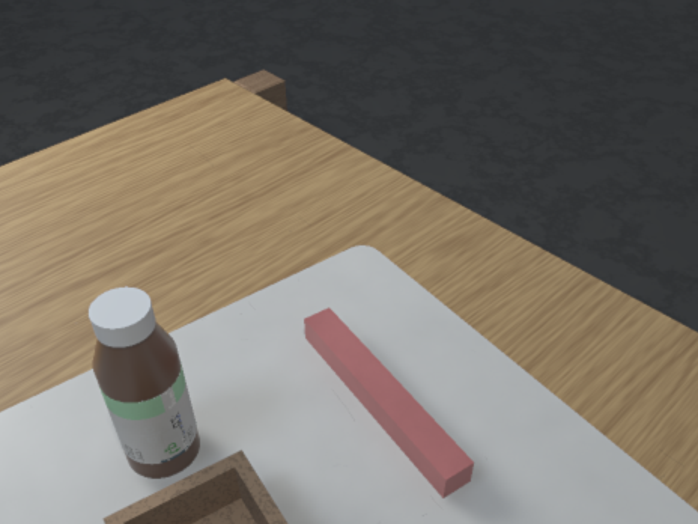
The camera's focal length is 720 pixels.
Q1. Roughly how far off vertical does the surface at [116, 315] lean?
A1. around 90°

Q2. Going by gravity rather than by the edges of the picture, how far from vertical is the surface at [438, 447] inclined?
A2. around 90°

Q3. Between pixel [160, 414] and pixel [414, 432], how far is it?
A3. around 14.5 centimetres

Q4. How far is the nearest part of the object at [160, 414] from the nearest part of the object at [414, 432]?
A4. around 9.7 centimetres

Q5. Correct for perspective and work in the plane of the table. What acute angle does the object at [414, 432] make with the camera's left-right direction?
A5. around 57°

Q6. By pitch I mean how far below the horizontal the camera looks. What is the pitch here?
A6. around 40°

